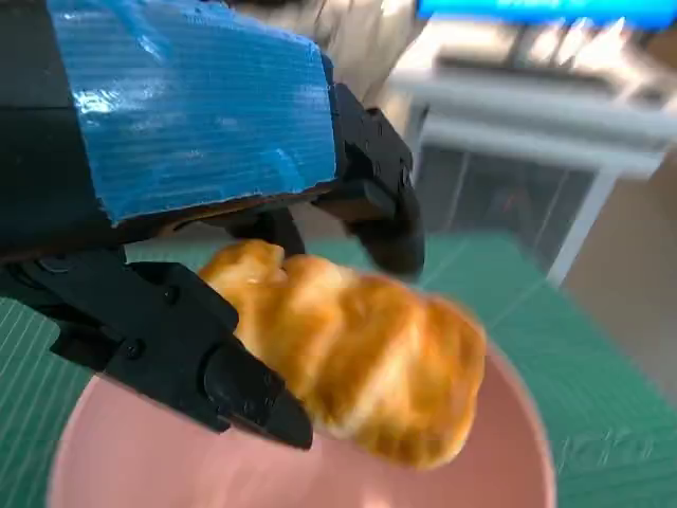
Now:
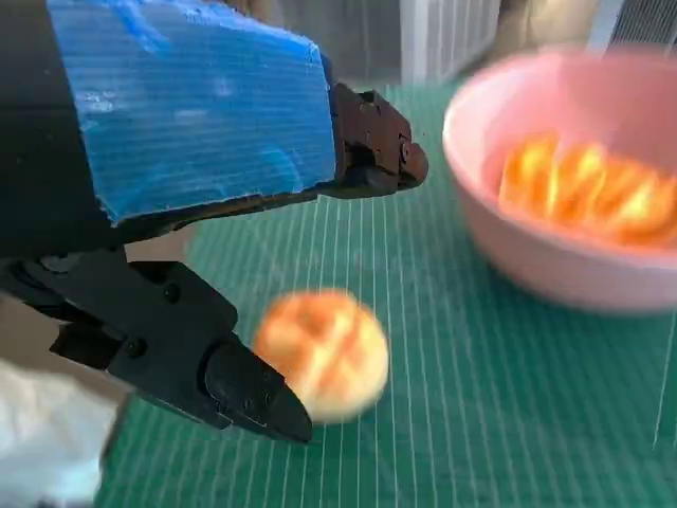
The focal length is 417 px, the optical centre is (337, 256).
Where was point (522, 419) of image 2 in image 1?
out of view
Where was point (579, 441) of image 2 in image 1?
out of view
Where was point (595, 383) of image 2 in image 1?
out of view
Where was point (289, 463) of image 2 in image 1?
out of view
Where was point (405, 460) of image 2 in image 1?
out of view
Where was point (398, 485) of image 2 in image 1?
out of view
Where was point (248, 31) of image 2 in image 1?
on the gripper
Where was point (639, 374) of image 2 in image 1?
out of view
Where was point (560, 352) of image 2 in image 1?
out of view
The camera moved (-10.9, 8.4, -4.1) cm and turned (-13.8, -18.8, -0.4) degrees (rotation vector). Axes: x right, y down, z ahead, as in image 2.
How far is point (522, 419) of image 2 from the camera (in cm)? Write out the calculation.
Same point in image 1: out of view, so can't triangulate
Estimated depth ≈ 22.5 cm
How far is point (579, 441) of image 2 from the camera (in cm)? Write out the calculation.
Same point in image 1: out of view, so can't triangulate
Estimated depth ≈ 21.4 cm
